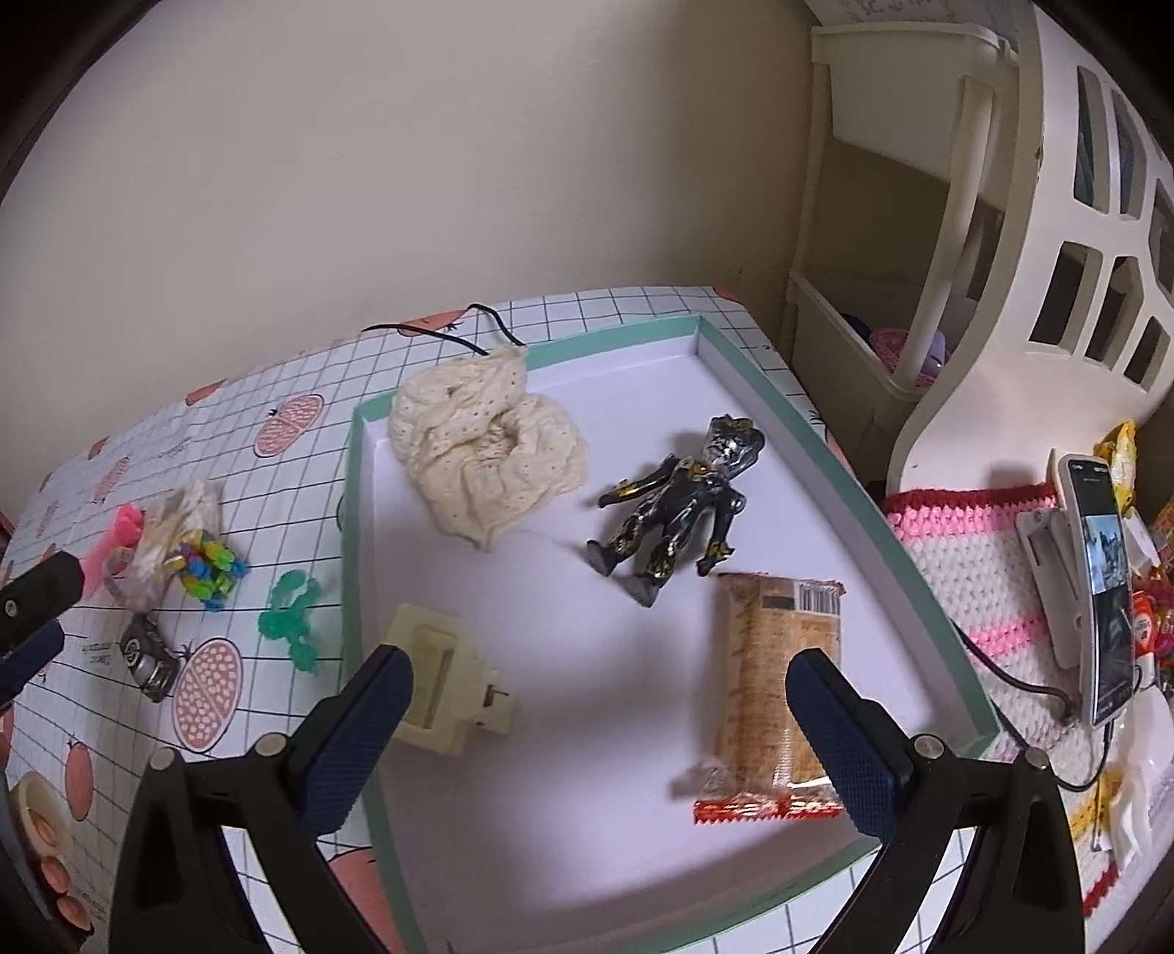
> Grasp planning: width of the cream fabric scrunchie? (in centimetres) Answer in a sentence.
The true width of the cream fabric scrunchie is 8 cm.
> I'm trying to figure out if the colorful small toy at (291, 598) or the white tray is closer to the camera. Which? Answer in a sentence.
Measured from the camera, the closer of the colorful small toy at (291, 598) and the white tray is the white tray.
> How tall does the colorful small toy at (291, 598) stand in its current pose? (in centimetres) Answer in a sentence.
As it sits, the colorful small toy at (291, 598) is 2 cm tall.
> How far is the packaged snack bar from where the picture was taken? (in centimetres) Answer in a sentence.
The packaged snack bar lies at roughly 12 cm from the camera.
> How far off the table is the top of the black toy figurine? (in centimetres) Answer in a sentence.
The top of the black toy figurine is 4 cm above the table.
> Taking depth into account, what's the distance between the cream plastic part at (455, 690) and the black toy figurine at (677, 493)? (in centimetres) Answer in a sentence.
The actual distance between the cream plastic part at (455, 690) and the black toy figurine at (677, 493) is close to 11 cm.
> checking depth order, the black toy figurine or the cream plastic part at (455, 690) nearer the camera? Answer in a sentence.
Depth-wise, of the black toy figurine and the cream plastic part at (455, 690), the nearer is the cream plastic part.
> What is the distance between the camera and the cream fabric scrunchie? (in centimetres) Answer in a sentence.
The cream fabric scrunchie appears at a camera distance of 21 cm.
